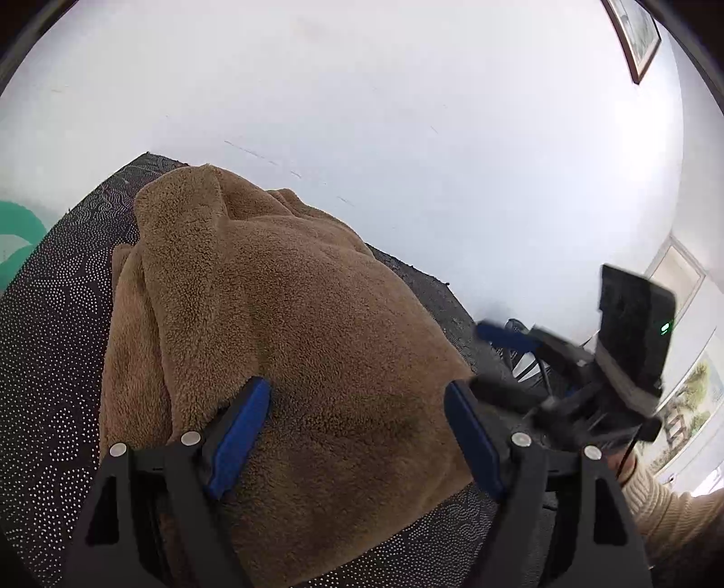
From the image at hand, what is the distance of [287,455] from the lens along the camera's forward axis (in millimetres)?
98

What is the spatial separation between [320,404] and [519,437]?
8.3 cm

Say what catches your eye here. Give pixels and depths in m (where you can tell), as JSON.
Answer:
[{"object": "bench", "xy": [50, 344]}, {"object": "folded garment", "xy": [281, 326], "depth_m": 0.125}, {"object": "wall", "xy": [362, 113]}]

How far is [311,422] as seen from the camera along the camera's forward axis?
113 millimetres

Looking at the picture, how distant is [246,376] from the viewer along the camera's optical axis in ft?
0.351

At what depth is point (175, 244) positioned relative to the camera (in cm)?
10.9

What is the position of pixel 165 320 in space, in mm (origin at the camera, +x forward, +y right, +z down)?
(95, -82, 6)

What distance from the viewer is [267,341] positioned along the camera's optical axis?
0.120 m

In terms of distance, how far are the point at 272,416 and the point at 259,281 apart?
65 mm

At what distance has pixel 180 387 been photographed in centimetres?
8.7

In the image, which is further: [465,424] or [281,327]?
[281,327]

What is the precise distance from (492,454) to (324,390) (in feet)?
0.252

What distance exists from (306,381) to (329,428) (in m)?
0.024

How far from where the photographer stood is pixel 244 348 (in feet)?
0.368

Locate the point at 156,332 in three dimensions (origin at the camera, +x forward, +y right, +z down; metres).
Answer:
(0.098, -0.091, 0.012)

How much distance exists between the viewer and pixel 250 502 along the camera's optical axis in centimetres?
7.7

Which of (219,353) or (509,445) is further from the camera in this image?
(219,353)

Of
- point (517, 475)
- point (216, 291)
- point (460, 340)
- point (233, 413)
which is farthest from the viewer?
point (460, 340)
